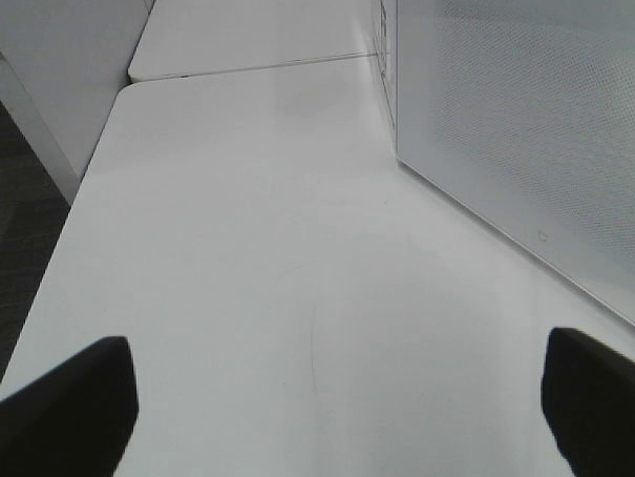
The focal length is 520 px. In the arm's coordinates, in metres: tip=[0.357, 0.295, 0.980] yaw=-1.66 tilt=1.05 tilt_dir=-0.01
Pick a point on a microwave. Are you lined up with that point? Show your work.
Microwave: pixel (530, 103)
Where the gripper would land if it went straight down: below the image
Offset right in the image ≈ 0.123 m
Offset up in the image ≈ 0.246 m
Image right, in the arm's axes = (cos(yaw), sin(yaw)) = (cos(-1.66), sin(-1.66)) = (-0.089, -0.996)
Image up, in the arm's axes = (-sin(yaw), cos(yaw)) = (0.996, -0.089)
Move = offset right × image right + offset up × image up = 0.123 × (-0.089, -0.996) + 0.246 × (0.996, -0.089) = (0.234, -0.144) m
Goal = tip + move = (0.357, 0.295) + (0.234, -0.144) = (0.591, 0.151) m
Length of the move = √(0.234² + (-0.144)²) = 0.275 m
Lined up (within 0.02 m)? 0.275 ≥ 0.02, so no
